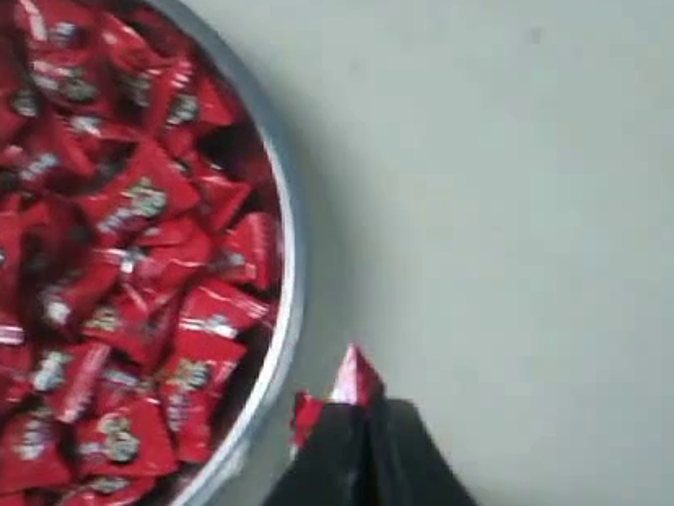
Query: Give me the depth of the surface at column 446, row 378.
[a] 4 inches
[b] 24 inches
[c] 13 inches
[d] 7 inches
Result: c
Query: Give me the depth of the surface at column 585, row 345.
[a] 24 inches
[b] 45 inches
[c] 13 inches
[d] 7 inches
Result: c
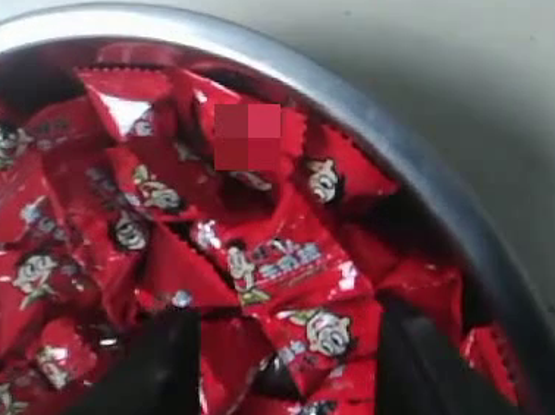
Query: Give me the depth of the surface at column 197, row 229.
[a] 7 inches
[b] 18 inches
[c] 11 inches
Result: a
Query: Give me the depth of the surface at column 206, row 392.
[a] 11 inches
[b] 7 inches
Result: b
